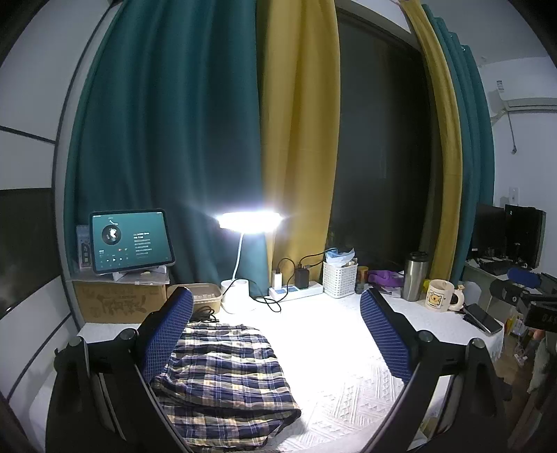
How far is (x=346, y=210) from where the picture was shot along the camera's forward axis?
2.702ft

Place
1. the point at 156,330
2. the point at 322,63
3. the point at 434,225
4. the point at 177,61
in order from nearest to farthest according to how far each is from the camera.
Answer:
the point at 156,330 < the point at 177,61 < the point at 322,63 < the point at 434,225

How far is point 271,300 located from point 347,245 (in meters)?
0.322

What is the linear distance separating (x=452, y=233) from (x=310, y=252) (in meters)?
0.698

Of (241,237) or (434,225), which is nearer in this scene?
(241,237)

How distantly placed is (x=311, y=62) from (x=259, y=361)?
843mm

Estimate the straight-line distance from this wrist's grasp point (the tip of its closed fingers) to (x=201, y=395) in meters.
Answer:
0.281

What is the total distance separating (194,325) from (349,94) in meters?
0.990

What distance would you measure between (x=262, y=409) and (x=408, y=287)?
617 mm

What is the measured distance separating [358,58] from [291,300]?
1117mm

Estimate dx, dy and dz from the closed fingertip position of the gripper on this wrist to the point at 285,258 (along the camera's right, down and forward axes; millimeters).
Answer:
(30, 62, 613)

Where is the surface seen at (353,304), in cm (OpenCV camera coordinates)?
(25.6, 24.7, 65.9)

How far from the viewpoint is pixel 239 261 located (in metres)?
0.652

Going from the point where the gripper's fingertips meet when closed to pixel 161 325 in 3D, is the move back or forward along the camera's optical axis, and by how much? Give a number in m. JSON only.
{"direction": "back", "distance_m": 0.056}

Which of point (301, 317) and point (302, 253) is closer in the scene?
point (301, 317)

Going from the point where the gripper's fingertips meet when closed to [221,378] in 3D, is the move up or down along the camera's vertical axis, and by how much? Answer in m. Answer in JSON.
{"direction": "down", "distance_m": 0.228}

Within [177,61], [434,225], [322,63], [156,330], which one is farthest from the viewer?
[434,225]

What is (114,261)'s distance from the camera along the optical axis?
0.430 meters

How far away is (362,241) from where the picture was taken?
2.868ft

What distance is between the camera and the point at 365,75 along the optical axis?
753 millimetres

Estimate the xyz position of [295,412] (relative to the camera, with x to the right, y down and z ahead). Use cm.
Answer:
(2.9, 28.8, 24.8)

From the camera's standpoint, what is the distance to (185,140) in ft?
1.781

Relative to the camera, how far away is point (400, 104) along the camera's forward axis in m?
0.828

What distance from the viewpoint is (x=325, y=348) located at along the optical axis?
0.449 meters

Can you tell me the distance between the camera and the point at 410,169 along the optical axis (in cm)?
90.6

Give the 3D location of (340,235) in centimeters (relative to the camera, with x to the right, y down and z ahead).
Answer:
(25.7, 1.8, 84.3)

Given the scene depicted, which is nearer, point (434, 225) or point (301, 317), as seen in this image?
point (301, 317)
